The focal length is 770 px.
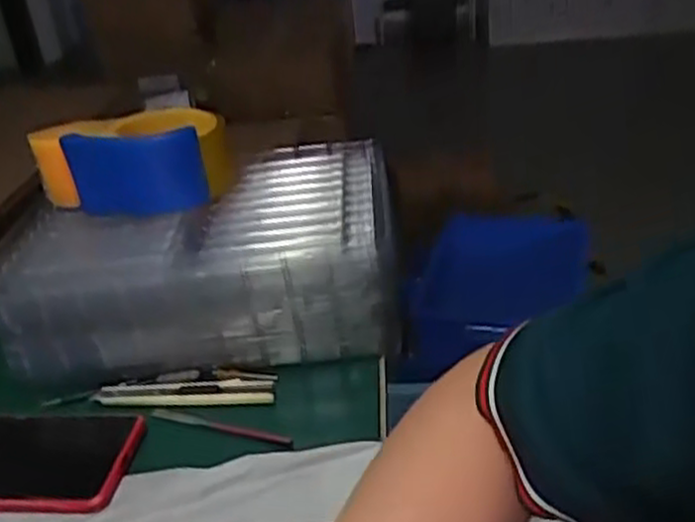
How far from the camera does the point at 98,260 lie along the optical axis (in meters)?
0.526

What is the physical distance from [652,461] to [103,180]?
0.435 metres

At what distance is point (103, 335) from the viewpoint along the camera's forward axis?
0.539 m

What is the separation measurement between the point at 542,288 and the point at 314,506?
3.343ft

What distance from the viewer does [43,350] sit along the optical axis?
1.787ft

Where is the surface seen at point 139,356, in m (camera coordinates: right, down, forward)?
(-0.146, 0.067, 0.553)

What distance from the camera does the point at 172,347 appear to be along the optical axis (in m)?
0.548

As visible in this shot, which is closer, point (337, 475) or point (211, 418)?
point (337, 475)

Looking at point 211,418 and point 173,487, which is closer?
point 173,487

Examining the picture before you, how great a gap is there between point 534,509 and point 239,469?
7.73 inches

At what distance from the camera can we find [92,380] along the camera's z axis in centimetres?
56.5

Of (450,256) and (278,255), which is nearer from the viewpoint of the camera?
(278,255)

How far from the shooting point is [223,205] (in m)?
0.576

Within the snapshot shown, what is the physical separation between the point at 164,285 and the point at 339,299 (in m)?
0.117

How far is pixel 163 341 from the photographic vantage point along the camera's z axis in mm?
544

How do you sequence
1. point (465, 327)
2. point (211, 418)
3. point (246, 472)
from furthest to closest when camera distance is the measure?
point (465, 327) → point (211, 418) → point (246, 472)

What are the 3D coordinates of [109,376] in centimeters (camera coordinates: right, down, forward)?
(-17.0, 8.3, 56.3)

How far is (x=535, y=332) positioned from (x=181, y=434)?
10.46 inches

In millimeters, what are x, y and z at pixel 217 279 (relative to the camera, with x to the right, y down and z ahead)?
(-85, 12, 513)

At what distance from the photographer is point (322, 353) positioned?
550 millimetres

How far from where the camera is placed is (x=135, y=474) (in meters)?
0.474

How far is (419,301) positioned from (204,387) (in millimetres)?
764

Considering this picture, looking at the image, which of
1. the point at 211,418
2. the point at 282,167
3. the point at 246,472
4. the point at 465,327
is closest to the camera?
the point at 246,472
